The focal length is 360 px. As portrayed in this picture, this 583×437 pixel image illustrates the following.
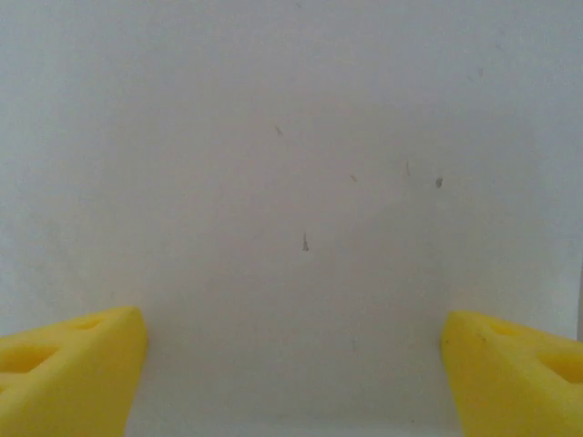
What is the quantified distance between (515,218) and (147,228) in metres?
0.095

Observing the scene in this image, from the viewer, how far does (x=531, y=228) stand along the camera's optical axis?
3.54 inches

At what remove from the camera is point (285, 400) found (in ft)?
0.306

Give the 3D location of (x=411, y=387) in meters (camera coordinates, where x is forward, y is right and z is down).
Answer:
(0.092, 0.032, 0.045)

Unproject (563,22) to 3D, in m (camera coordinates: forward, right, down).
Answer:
(0.088, 0.068, -0.048)

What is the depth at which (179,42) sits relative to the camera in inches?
3.65

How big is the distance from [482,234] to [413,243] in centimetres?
1.8

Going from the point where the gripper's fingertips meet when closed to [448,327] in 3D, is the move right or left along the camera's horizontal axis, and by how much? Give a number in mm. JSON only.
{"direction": "right", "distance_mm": 40}

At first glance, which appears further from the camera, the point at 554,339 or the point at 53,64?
the point at 53,64

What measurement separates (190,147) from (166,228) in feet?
0.074

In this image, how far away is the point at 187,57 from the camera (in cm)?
9.3

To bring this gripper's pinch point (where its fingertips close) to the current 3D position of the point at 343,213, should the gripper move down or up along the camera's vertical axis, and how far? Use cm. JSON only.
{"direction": "up", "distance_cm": 3.1}

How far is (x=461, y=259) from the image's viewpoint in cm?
9.1

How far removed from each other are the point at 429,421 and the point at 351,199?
62 mm

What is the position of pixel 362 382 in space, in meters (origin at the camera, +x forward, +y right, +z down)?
(0.091, 0.018, 0.043)

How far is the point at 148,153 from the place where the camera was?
9.4cm

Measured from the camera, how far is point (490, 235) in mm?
90

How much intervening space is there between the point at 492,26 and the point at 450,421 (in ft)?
0.334

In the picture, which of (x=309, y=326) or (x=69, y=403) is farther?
(x=309, y=326)

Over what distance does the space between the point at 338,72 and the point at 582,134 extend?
63mm

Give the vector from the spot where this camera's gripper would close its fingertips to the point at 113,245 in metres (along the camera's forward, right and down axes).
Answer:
(0.000, -0.048, -0.022)

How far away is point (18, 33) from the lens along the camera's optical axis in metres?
0.095

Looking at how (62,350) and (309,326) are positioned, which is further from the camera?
(309,326)

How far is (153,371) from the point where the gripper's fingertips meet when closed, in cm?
4.0

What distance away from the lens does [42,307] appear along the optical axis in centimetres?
9.7
